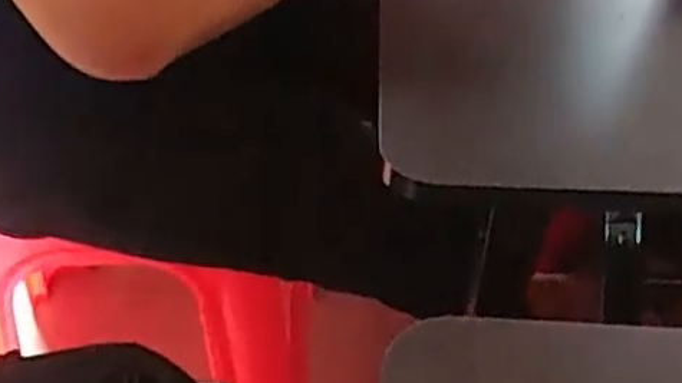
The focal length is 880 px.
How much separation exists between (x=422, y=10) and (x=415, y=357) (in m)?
0.287

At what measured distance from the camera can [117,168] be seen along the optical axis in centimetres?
71.6

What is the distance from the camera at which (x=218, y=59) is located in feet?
2.012

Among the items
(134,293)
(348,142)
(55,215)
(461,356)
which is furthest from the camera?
(134,293)

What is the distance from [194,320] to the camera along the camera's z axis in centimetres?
131.4

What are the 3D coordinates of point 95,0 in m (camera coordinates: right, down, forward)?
(-0.140, -0.110, 0.514)

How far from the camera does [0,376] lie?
0.657 meters

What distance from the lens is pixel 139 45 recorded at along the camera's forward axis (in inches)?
21.07

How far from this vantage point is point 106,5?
0.515 meters

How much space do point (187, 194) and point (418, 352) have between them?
398mm

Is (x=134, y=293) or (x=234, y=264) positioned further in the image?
(x=134, y=293)

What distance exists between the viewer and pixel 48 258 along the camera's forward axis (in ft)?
2.982

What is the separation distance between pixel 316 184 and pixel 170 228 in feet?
0.481

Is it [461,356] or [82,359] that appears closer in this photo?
[461,356]

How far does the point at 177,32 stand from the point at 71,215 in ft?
0.958

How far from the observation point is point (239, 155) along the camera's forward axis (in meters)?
0.686

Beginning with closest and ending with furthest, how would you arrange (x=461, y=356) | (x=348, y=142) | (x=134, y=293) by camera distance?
(x=461, y=356) → (x=348, y=142) → (x=134, y=293)

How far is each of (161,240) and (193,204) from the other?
0.194ft

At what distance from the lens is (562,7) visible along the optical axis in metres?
0.610

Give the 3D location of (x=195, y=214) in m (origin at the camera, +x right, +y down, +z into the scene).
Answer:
(-0.120, 0.018, 0.749)

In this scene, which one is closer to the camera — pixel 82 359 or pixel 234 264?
pixel 82 359

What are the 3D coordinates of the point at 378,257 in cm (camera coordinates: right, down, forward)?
(3.4, 5.7, 76.8)

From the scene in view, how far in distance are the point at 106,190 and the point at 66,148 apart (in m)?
0.051
